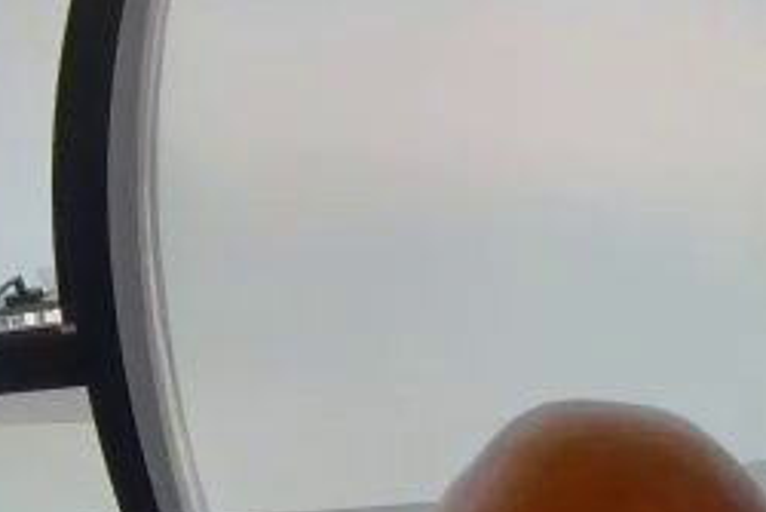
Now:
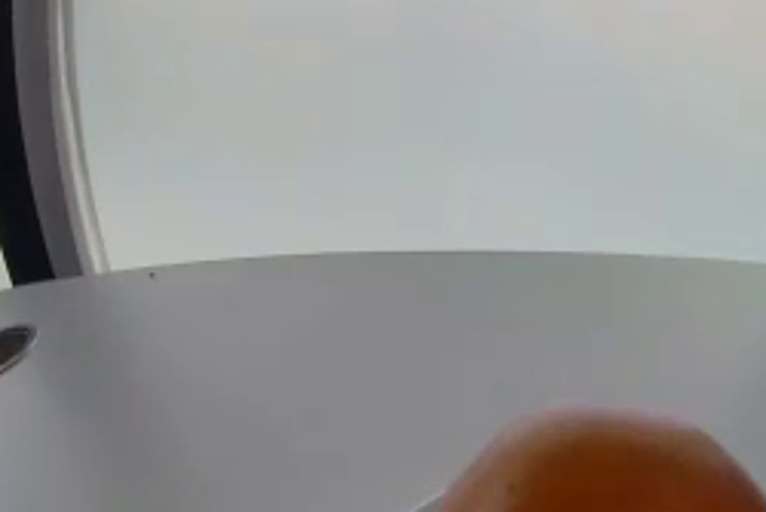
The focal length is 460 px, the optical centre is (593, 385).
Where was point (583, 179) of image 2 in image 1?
[608, 386]
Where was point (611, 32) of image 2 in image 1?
[615, 258]
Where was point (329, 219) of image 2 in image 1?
[388, 443]
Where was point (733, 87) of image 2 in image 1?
[732, 280]
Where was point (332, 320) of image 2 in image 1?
out of view
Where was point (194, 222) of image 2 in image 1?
[272, 448]
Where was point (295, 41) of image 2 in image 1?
[351, 299]
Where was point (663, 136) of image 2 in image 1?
[674, 336]
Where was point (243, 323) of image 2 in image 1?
out of view
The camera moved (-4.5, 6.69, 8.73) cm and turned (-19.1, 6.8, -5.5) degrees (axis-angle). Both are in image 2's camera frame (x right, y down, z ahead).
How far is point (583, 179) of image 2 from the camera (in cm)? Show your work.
Same point in image 1: (608, 386)
Lens distortion: too large to triangulate
Estimated depth ≈ 77.8 cm
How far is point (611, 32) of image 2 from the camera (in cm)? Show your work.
Same point in image 1: (615, 258)
Lens distortion: too large to triangulate
Estimated depth ≈ 63.8 cm
